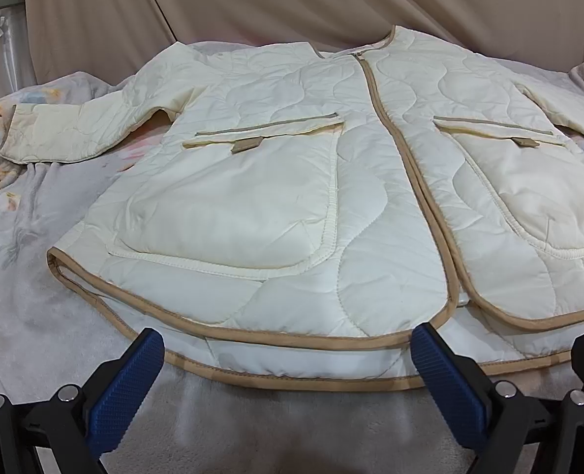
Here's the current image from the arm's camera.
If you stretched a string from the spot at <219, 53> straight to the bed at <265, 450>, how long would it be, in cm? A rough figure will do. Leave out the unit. 62
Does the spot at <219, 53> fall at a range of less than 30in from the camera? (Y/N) Y
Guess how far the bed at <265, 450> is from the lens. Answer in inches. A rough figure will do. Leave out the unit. 4
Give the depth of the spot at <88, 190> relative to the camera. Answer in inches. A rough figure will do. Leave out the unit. 12
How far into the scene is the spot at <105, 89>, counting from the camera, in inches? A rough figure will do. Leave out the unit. 23
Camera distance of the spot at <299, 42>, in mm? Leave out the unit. 532
